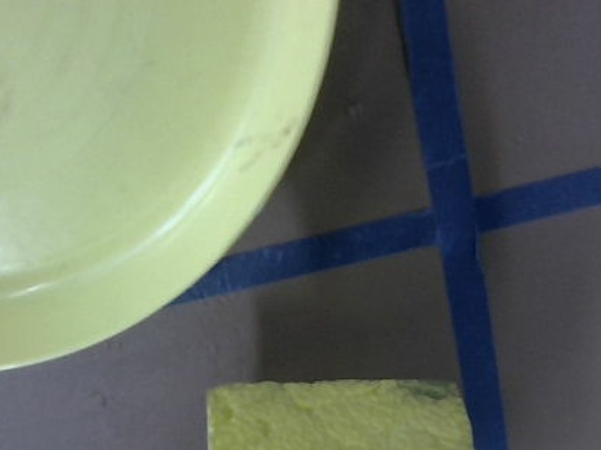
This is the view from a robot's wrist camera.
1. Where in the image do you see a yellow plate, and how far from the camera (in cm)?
x=40, y=112, 15.5 cm
